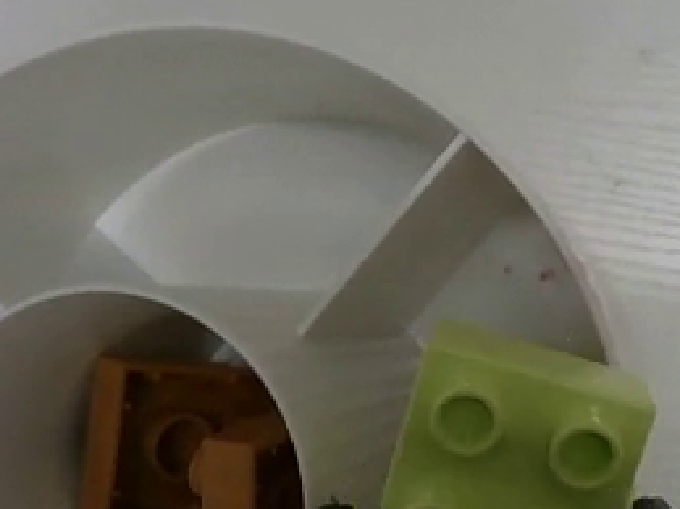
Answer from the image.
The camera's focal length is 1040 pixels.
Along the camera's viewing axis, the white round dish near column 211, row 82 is 20.3 centimeters out.
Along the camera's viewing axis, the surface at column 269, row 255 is 25.4 centimeters out.
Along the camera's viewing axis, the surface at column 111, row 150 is 22.4 centimeters out.
